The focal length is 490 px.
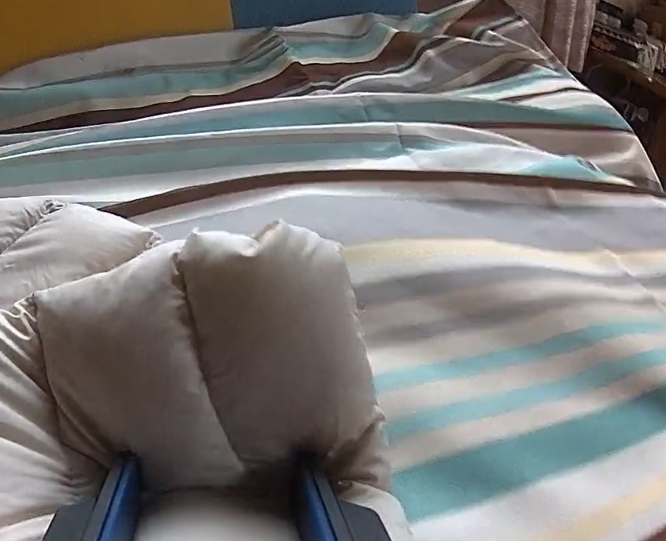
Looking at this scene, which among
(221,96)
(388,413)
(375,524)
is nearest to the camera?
(375,524)

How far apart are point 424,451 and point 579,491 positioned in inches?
2.27

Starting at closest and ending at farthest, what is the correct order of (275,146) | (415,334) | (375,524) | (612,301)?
1. (375,524)
2. (415,334)
3. (612,301)
4. (275,146)

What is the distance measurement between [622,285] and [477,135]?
30.5 centimetres

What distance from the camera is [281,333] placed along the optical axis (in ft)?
0.341

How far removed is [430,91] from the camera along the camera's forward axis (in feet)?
2.157

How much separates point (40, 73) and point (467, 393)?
67.9 cm

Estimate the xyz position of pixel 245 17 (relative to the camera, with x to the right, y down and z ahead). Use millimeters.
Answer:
(-115, -412, 713)

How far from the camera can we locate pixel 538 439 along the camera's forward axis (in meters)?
0.151

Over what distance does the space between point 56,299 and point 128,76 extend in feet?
2.045

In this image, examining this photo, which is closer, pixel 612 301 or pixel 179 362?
pixel 179 362

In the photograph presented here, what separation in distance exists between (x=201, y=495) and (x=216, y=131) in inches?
13.83

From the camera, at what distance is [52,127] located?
54.2cm

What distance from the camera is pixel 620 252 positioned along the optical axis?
25.4 centimetres

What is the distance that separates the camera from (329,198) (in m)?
0.228

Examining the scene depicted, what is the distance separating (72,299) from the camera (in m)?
0.105

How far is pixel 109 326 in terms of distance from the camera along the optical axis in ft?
0.332

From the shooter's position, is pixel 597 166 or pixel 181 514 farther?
pixel 597 166

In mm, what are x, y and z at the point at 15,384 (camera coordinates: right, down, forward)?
(-77, 26, 100)

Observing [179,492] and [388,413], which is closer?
[179,492]

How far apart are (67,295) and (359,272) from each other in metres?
0.113

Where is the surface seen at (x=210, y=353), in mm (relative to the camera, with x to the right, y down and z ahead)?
(-26, 18, 102)

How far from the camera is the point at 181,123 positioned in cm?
43.6
